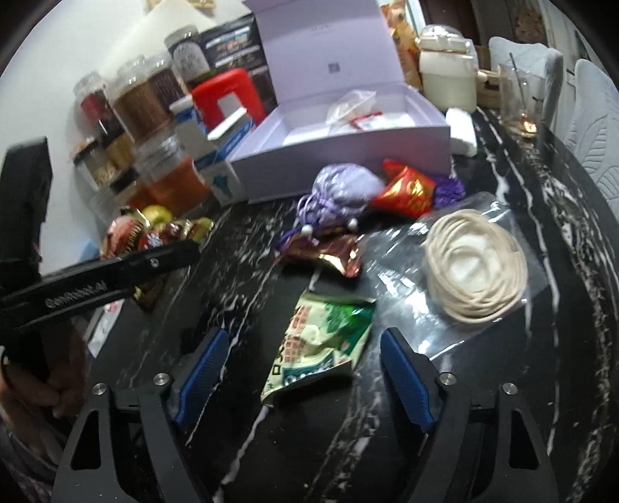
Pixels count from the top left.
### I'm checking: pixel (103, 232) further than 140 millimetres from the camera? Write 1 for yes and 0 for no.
1

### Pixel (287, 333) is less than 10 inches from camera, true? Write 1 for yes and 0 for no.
1

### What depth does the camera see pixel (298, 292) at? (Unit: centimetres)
The camera is 16.8 centimetres from pixel (298, 292).

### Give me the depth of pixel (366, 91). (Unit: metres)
Roughly 0.277 metres.

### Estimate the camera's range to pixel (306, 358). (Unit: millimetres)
Somewhere near 118 millimetres.

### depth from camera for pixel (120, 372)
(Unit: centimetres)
Estimated at 16.7 centimetres.

